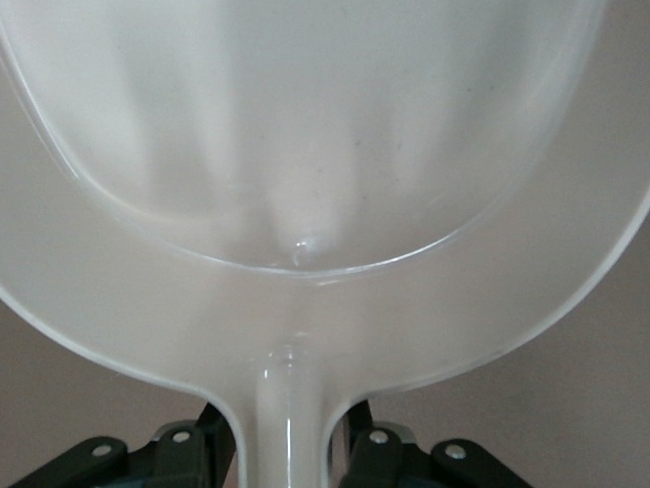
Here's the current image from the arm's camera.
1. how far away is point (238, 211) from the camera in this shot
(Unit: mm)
179
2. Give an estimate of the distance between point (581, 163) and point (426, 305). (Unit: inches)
2.8
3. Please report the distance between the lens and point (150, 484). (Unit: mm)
88
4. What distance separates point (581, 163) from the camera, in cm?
14.8
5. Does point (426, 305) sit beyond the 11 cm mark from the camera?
Yes
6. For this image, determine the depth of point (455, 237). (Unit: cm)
17.5
